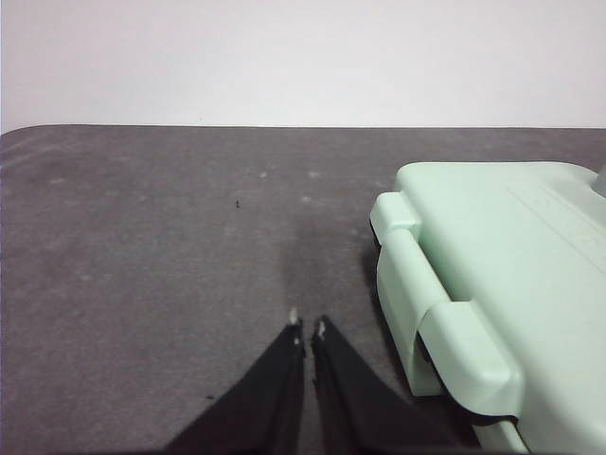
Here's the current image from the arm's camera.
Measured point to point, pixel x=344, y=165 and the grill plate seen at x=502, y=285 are 15 in apart.
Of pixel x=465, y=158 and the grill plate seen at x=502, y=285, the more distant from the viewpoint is pixel x=465, y=158.
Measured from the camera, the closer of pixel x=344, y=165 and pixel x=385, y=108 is pixel x=344, y=165.
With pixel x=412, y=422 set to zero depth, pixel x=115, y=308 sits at 10 in.
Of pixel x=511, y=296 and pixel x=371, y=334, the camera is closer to pixel x=511, y=296.
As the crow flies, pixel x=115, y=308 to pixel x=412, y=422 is 11 in.
